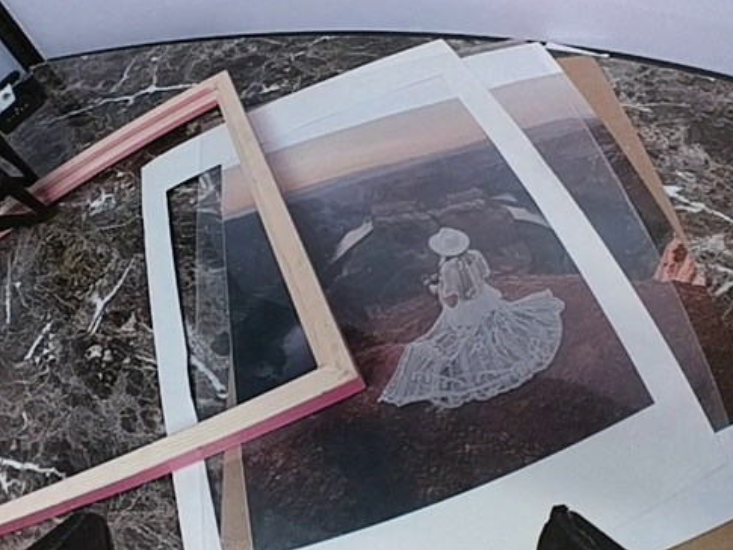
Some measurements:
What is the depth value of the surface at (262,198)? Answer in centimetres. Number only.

36

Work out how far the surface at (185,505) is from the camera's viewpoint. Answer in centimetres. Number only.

28

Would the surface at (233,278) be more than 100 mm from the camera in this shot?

Yes

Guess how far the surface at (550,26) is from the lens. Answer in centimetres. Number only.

43

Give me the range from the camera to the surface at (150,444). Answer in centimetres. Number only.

29

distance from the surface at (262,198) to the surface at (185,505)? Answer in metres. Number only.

0.21

